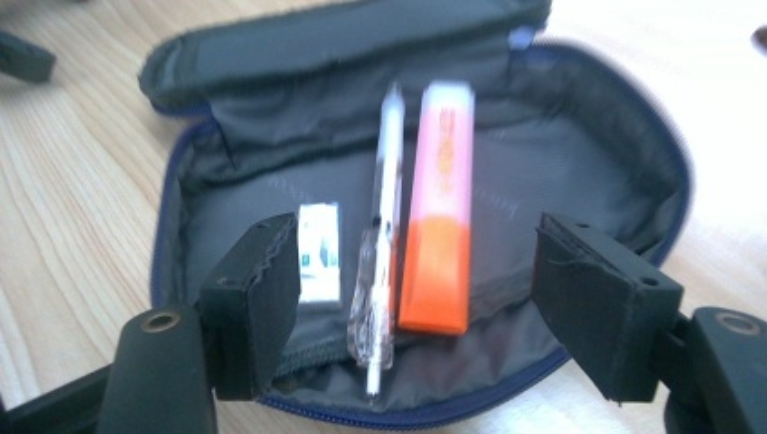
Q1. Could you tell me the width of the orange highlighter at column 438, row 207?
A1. 2.4 cm

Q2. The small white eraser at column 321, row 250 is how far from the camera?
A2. 15.8 cm

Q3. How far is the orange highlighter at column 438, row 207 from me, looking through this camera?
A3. 15.4 cm

